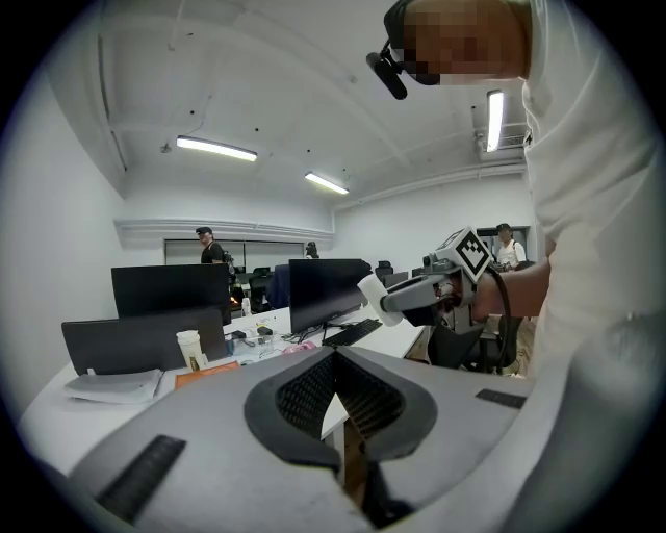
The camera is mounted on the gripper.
Depth comparison between pixel column 336, row 297 and pixel column 241, row 203: which is farther?
pixel column 241, row 203
the depth at pixel column 325, row 257?
approx. 5.05 m
What depth does the camera see pixel column 228, row 200 at?
approx. 2.98 m
dist pixel column 356, row 186 to pixel column 325, row 257?
approx. 2.38 m
Does the gap between the lens and pixel column 356, row 186 exceed 10 m? Reply YES or NO.
NO
Pixel column 455, row 351 or pixel column 333, row 232: which one is farther away from the camera?
pixel column 333, row 232
